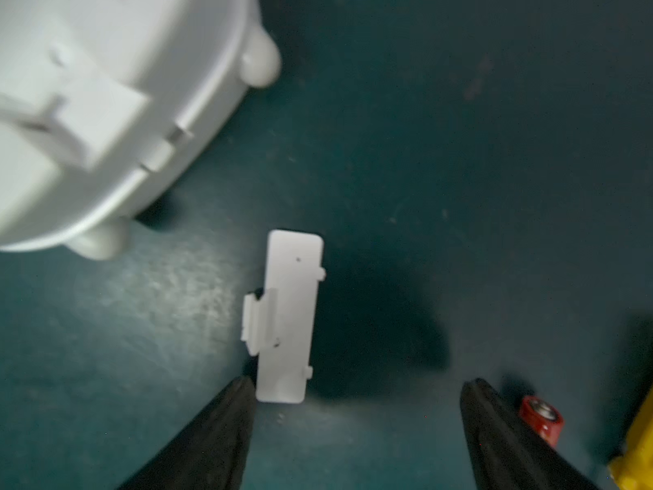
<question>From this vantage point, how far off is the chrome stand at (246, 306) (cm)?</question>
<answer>not in view</answer>
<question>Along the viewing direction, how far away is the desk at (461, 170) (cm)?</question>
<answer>8.9 cm</answer>
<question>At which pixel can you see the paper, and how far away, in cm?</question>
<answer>not in this picture</answer>
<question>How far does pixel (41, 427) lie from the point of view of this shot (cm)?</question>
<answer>10.3 cm</answer>
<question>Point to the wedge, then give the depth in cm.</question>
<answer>not in the image</answer>
